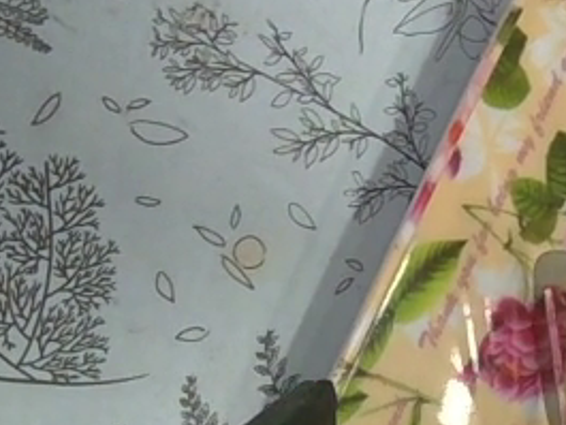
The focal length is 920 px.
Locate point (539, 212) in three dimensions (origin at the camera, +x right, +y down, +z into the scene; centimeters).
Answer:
(6.6, 0.0, 23.0)

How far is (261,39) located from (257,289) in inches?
2.11

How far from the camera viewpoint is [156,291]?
0.658 ft

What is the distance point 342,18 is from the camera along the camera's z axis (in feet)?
0.679

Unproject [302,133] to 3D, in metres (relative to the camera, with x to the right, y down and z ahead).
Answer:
(0.005, -0.017, 0.207)

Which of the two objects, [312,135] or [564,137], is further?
[564,137]

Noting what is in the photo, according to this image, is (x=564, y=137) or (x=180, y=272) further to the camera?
(x=564, y=137)

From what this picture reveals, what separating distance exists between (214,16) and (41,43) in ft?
0.109

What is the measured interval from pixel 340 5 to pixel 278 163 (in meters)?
0.037

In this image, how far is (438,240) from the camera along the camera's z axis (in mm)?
220

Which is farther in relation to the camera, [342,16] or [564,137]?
[564,137]

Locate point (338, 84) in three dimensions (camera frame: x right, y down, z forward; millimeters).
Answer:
(13, -28, 209)

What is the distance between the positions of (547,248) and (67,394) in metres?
0.120

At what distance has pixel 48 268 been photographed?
0.192 meters

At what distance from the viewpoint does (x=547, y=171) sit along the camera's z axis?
229 mm

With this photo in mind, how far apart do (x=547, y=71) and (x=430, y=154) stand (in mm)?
38

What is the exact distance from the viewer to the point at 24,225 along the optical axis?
0.190 metres

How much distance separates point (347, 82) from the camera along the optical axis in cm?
21.0

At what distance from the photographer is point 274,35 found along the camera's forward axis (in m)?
0.202

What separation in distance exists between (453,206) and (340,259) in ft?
0.101

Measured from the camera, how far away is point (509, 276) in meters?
0.228
